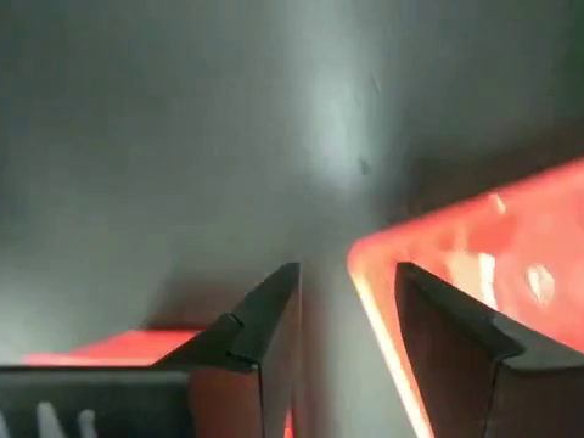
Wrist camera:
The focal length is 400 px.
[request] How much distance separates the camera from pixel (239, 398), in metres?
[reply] The depth is 0.048 m.
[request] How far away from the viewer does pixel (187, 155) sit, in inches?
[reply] Roughly 8.2 in.
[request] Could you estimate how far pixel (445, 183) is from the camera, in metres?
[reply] Approximately 0.177 m.
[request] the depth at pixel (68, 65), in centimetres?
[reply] 22.0 cm.
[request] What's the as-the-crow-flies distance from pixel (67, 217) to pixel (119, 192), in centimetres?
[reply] Somewhere around 3.7 cm.
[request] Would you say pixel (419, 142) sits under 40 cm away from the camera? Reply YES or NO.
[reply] YES.
